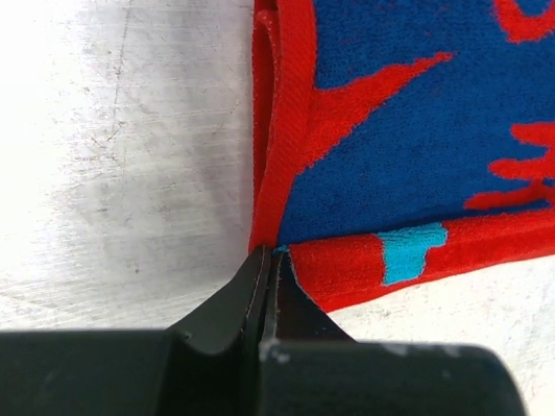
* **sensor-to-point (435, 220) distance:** 169 mm
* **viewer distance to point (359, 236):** 159 mm
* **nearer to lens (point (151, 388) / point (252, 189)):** point (151, 388)
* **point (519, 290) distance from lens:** 226 mm
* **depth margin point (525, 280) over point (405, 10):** 104 mm
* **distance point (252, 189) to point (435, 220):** 78 mm
